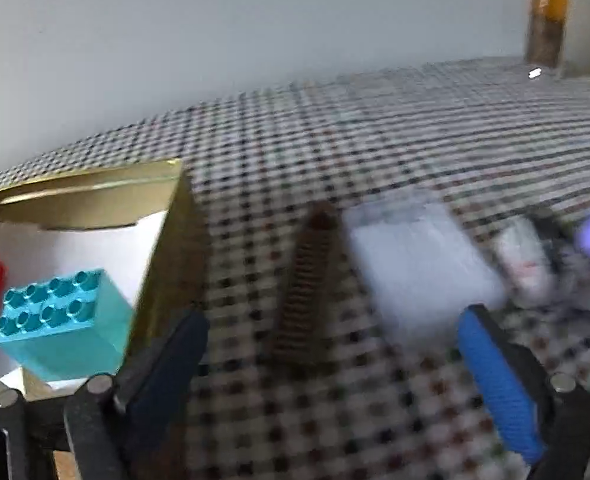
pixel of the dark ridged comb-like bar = <308, 287>
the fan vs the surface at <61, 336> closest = No fan in this image.
